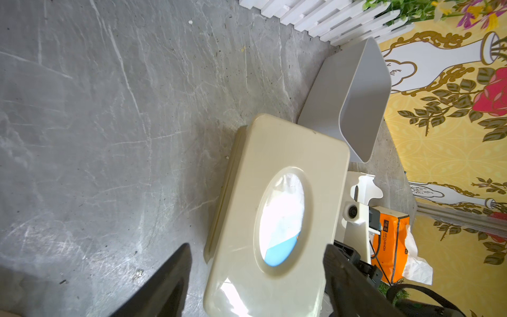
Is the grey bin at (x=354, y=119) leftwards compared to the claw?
no
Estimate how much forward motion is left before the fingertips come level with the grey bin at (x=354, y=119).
The gripper's remaining advance to be level with the grey bin at (x=354, y=119) is 0.311 metres.
